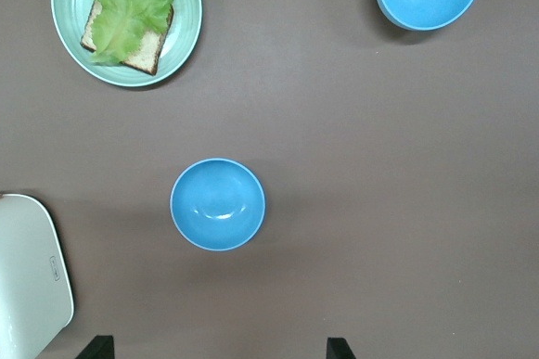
distance from camera to the toaster (m) ... 0.431
the blue bowl at column 218, row 198 width, estimated (m) ... 0.136
camera depth of the blue bowl at column 218, row 198 (m) ... 0.548
